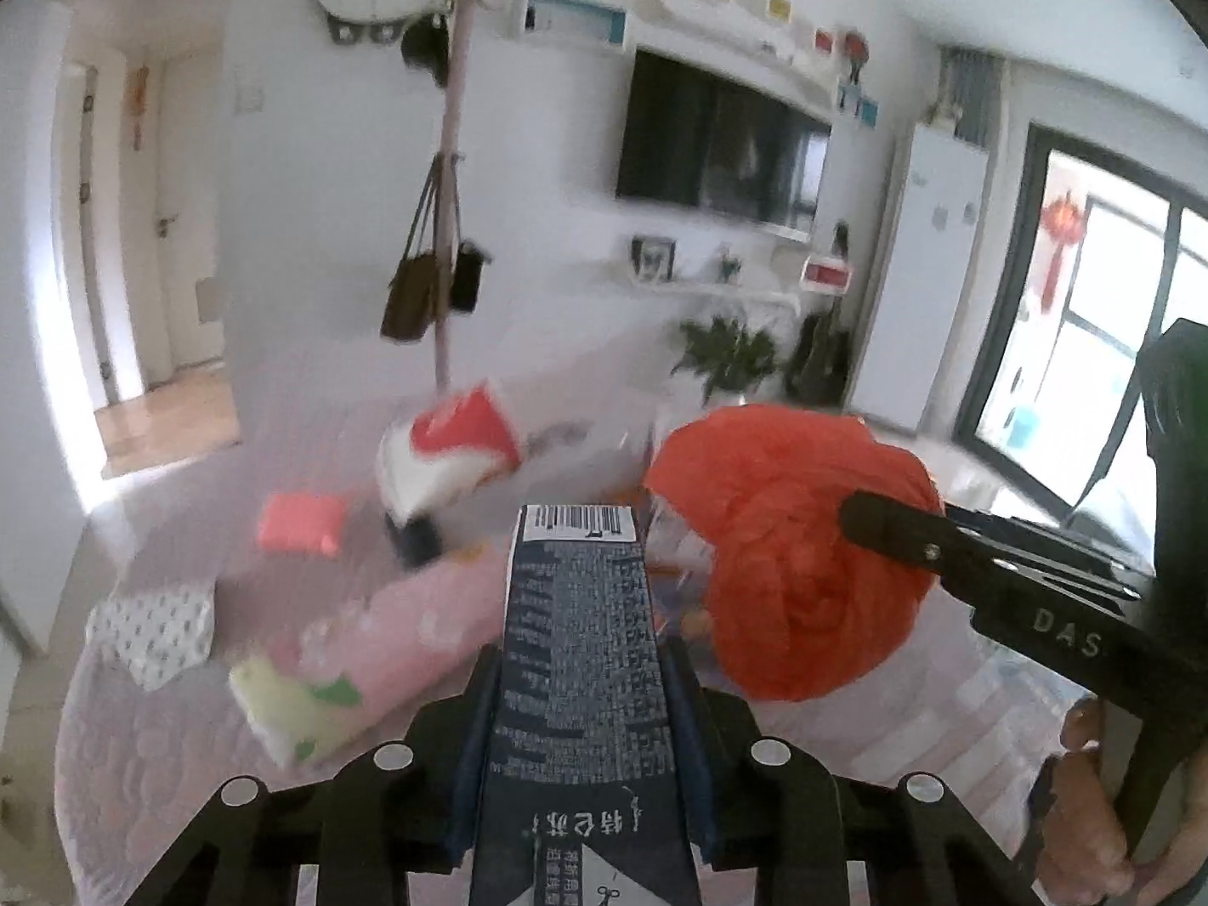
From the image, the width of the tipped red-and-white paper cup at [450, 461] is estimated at 7.3 cm.
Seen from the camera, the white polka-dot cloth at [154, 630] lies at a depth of 20.1 cm.
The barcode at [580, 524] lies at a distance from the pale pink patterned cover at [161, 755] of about 22.3 cm.
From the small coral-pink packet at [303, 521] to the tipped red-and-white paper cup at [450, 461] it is 10.8 cm.
